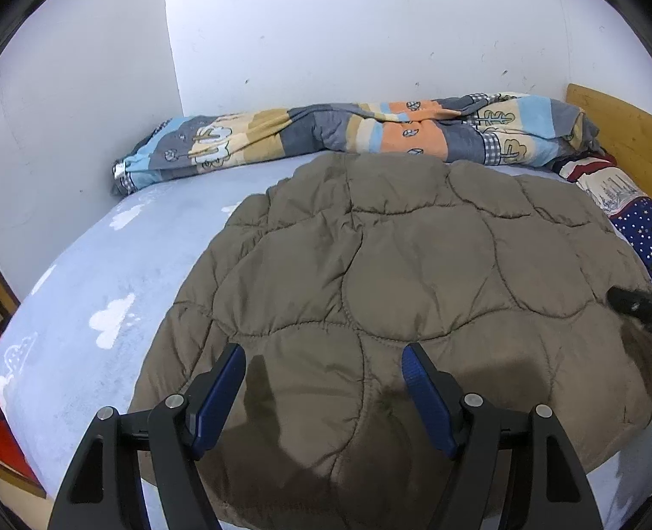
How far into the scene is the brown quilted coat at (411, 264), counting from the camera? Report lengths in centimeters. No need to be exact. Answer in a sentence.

Seen from the camera, the brown quilted coat at (411, 264) lies at a depth of 15 cm.

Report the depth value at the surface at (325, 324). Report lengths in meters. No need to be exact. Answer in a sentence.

The estimated depth of the surface at (325, 324) from the camera is 0.13 m.

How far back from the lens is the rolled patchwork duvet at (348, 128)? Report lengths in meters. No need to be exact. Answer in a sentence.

The rolled patchwork duvet at (348, 128) has a depth from the camera of 0.62 m.

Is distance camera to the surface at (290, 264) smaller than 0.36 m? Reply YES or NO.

YES

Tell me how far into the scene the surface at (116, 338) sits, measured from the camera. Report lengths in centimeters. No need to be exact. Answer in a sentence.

Looking through the camera, the surface at (116, 338) is about 25 cm away.

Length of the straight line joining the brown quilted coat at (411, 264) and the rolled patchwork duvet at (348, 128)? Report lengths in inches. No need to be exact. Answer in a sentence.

The brown quilted coat at (411, 264) and the rolled patchwork duvet at (348, 128) sit about 23 in from each other.

